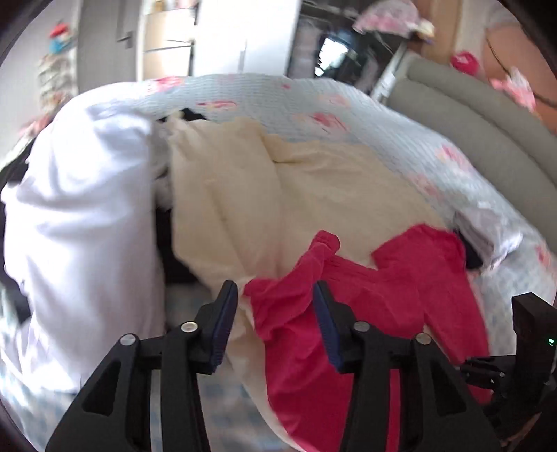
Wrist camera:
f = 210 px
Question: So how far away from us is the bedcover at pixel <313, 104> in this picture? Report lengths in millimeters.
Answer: 703

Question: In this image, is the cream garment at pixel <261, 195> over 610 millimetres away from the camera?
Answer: No

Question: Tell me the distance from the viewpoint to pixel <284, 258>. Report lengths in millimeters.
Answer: 254

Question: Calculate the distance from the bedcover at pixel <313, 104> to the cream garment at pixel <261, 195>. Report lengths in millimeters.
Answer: 632

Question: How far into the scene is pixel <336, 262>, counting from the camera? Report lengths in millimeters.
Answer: 238

